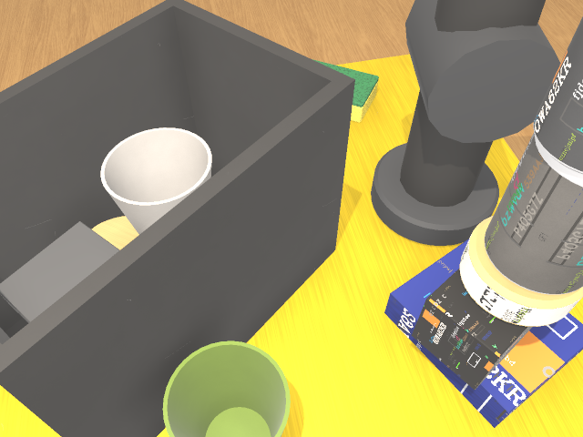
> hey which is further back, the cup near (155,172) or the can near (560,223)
cup
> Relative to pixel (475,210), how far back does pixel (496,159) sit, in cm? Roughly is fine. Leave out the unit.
10
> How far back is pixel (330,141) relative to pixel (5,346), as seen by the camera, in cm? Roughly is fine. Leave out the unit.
15
